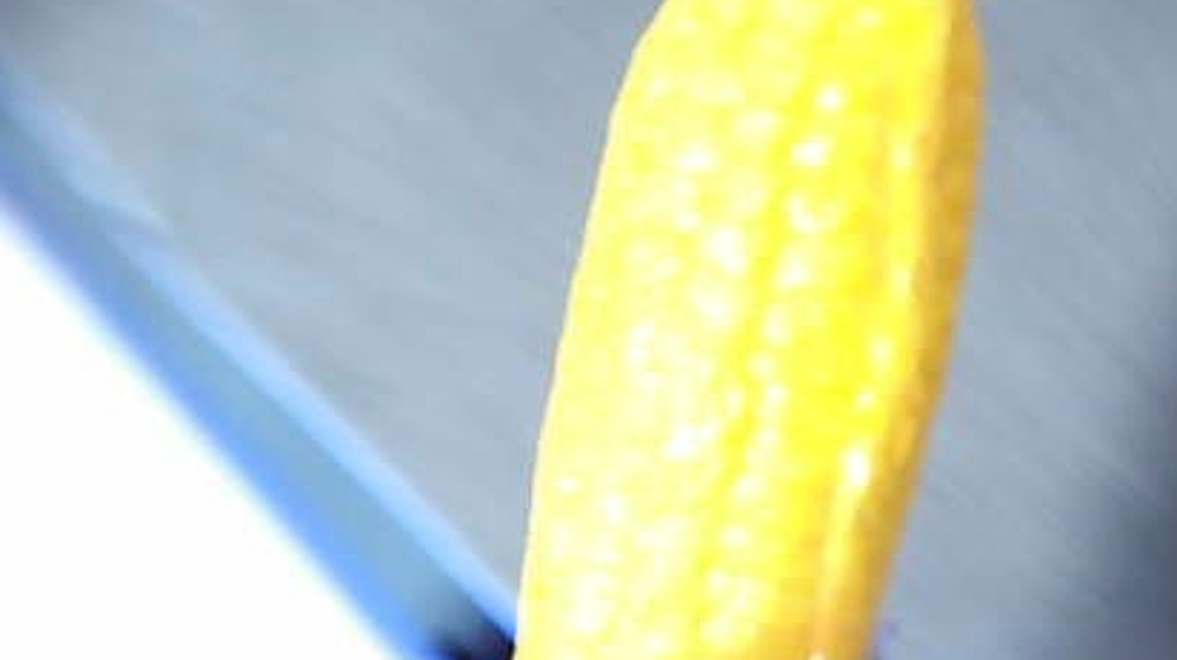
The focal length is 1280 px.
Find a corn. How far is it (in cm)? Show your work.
Position in the image: (741, 435)
Edges: (535, 471), (896, 546)
Apparent span = sqrt((896 - 535)**2 + (546 - 471)**2) = 369 px
Physical span ~ 3.6 cm
Distance = focal length * physical span / apparent span = 1280 * 3.6 / 369 = 12.5 cm
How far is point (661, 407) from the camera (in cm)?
11.6
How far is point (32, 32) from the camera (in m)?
0.33
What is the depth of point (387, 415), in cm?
29.6
